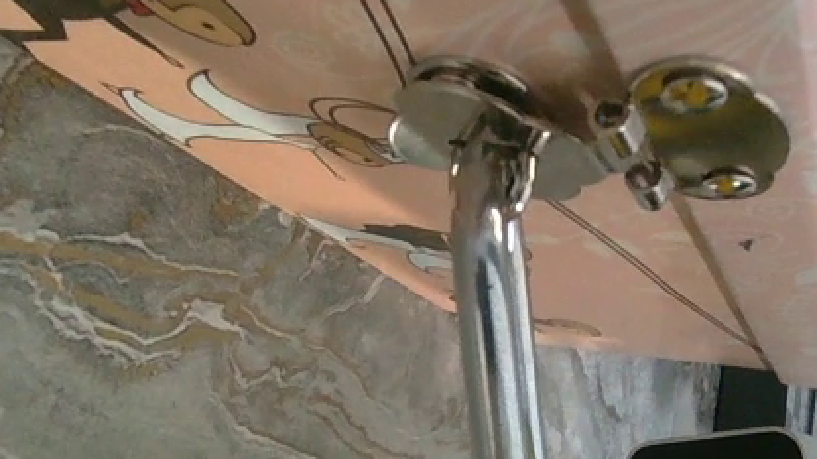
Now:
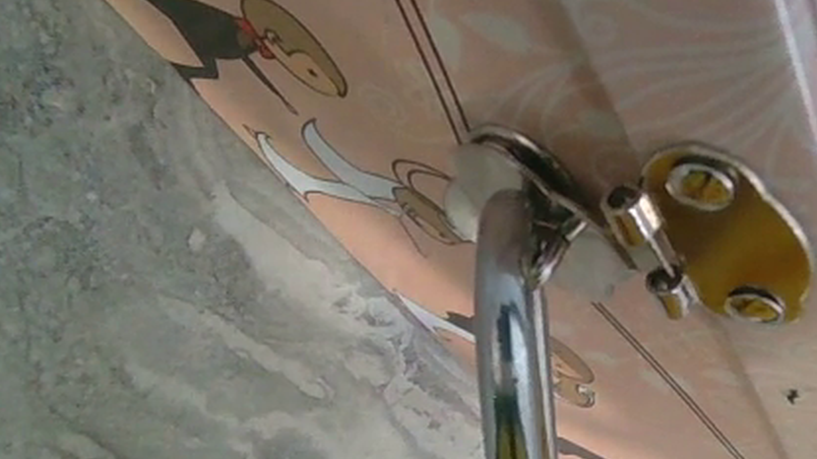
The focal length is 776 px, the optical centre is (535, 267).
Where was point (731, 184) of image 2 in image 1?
moved
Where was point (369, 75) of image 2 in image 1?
moved
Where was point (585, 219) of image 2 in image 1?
moved
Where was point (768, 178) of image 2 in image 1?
moved
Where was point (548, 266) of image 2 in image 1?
moved
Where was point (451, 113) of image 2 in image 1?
moved
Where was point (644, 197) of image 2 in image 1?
moved
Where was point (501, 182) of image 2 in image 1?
moved
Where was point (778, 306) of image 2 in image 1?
moved
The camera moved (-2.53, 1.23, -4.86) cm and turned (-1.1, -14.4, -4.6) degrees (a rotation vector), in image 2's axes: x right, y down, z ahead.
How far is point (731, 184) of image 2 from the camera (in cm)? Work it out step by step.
Same point in image 1: it moved, so can't triangulate
Depth ≈ 6.2 cm
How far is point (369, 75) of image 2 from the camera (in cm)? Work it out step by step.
Same point in image 1: it moved, so can't triangulate
Depth ≈ 7.5 cm
